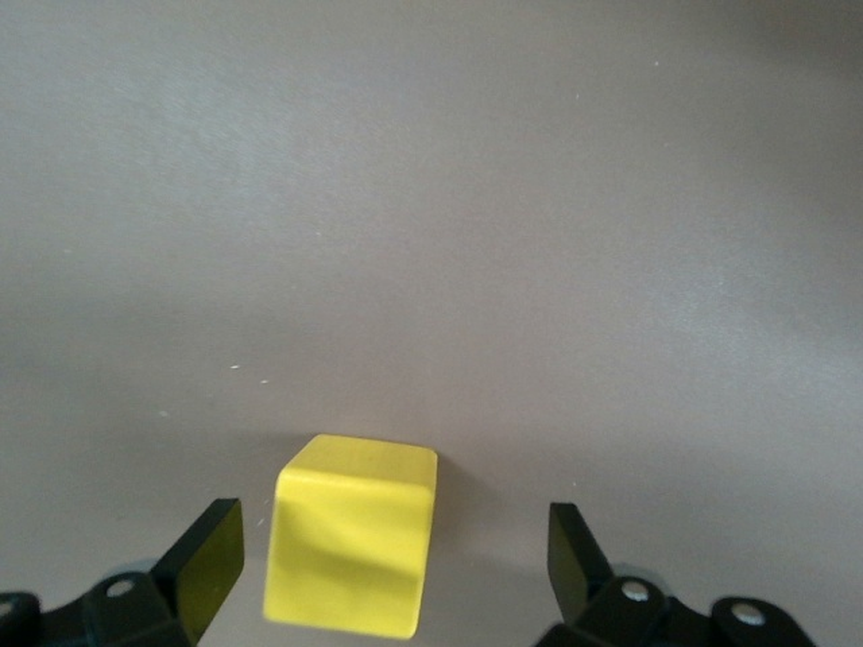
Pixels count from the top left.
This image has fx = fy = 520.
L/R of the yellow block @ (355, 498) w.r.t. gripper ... left
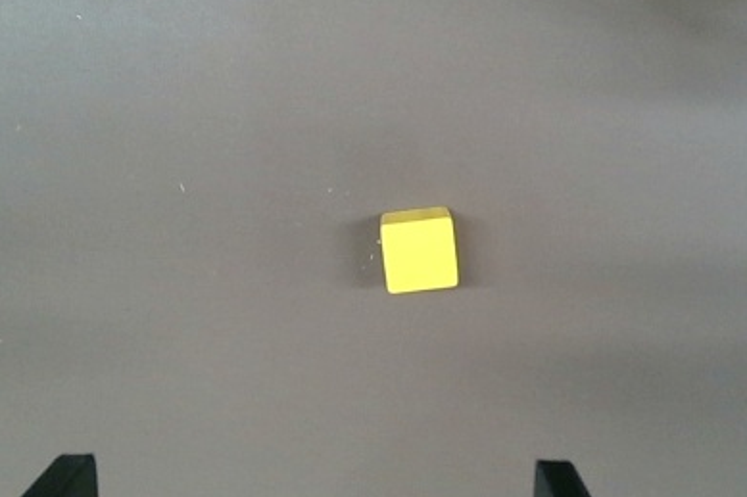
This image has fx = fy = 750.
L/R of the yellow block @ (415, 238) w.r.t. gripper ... right
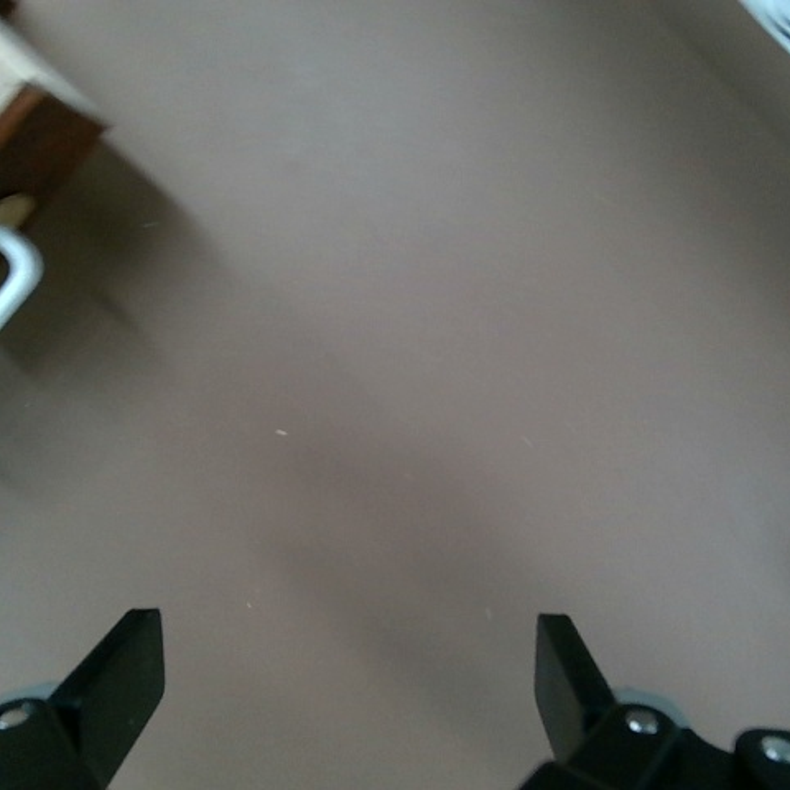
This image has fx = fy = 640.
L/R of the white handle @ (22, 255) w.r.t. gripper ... left
